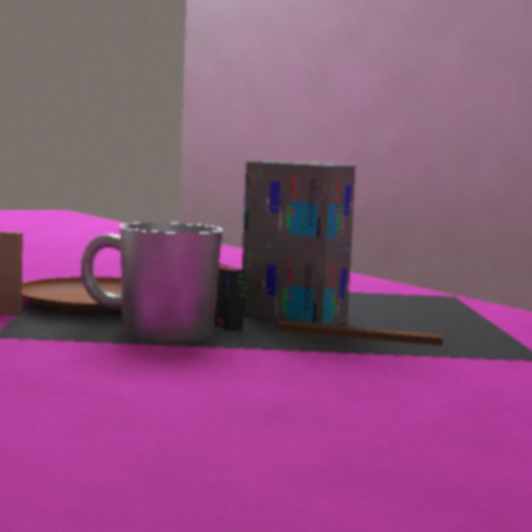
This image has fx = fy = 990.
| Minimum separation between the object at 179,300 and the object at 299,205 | 51 millimetres |
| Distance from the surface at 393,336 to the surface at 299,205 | 115 millimetres |
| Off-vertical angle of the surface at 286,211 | 0 degrees |
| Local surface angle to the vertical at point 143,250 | 3 degrees |
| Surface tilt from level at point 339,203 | 90 degrees |
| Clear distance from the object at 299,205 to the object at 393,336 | 7 millimetres |
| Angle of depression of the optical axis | 7 degrees |
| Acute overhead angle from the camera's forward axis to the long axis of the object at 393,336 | 78 degrees |
